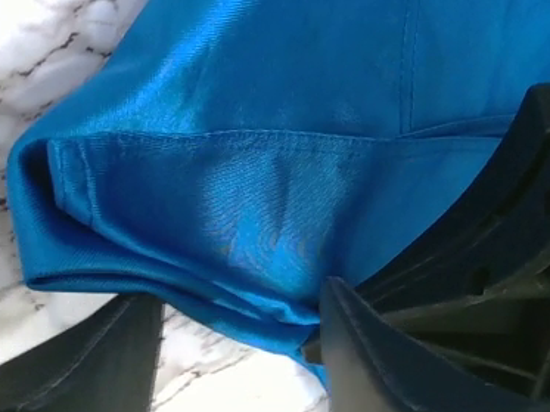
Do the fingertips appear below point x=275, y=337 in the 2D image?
No.
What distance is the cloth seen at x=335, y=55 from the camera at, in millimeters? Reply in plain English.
Looks like 184 mm.
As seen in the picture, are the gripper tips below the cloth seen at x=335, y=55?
Yes.
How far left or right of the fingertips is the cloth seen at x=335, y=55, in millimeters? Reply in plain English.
Roughly 29 mm right.
